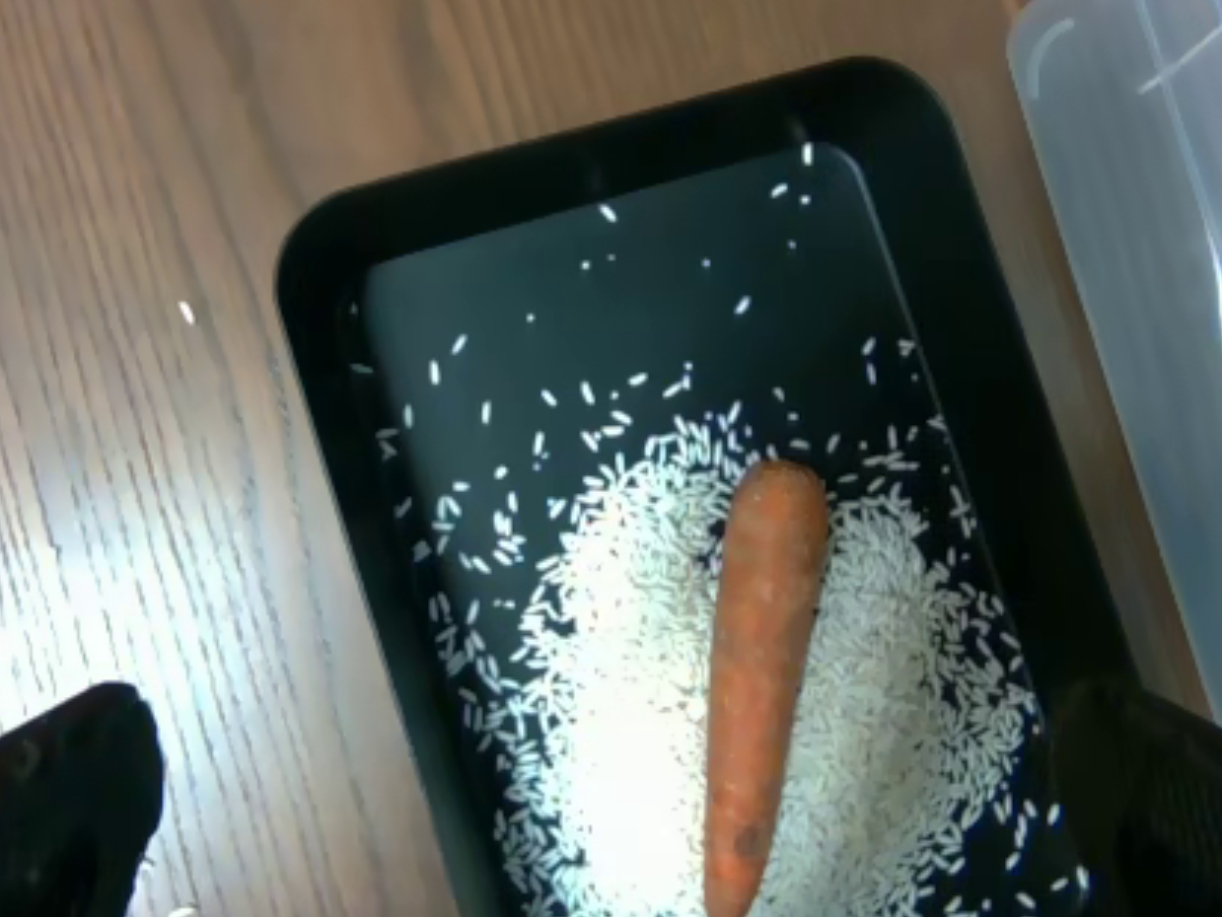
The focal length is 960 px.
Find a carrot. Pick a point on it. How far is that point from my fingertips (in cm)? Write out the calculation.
Where the fingertips would meet: at (588, 732), depth ≈ 9.5 cm
Carrot: at (779, 510), depth ≈ 26.0 cm
Ahead = object depth - fingertip depth = 26.0 - 9.5 = 16.5 cm
Right of the fingertips ≈ 5.0 cm
Down from the fingertips ≈ -0.2 cm
Distance = √(ahead² + right² + down²) = √(16.5² + 5.0² + (-0.2)²) = 17.2 cm
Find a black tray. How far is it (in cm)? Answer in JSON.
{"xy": [468, 246], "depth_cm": 28.1}
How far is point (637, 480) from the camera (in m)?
0.280
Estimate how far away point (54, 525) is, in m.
0.262
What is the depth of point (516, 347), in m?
0.280
